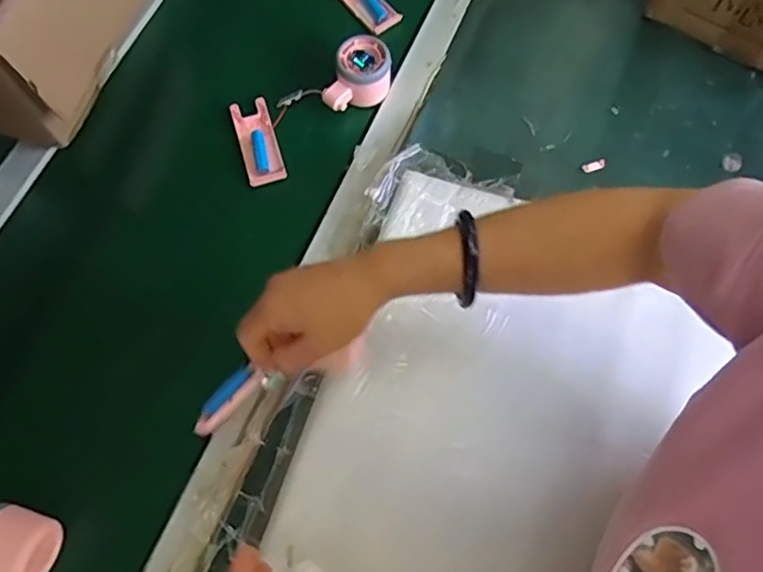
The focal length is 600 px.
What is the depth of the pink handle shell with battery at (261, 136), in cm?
65.5
